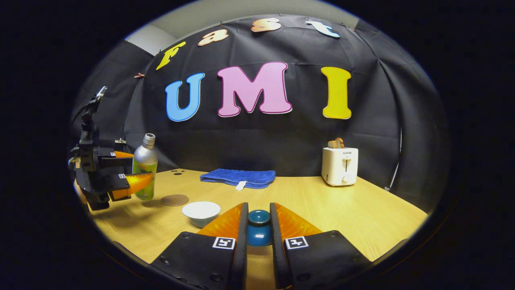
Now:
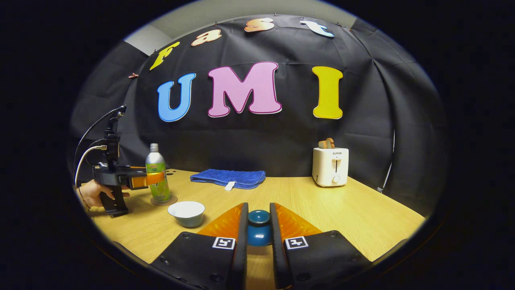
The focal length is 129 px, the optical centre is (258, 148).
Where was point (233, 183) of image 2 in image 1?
[244, 182]
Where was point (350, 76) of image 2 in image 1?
[358, 76]
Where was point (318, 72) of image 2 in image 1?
[327, 72]
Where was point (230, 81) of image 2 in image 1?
[240, 80]
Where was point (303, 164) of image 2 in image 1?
[313, 163]
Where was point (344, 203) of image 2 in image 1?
[354, 201]
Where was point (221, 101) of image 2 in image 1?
[231, 101]
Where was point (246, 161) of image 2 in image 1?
[257, 161]
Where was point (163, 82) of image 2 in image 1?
[170, 82]
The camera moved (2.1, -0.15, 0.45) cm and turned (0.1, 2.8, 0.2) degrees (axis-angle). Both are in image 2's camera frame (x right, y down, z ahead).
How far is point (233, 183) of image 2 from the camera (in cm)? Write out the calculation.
In image 1: (244, 182)
Lens distortion: too large to triangulate
Depth by eye: about 54.0 cm
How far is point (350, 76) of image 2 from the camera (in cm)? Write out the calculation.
In image 1: (358, 76)
Lens distortion: too large to triangulate
Depth by eye: about 44.0 cm
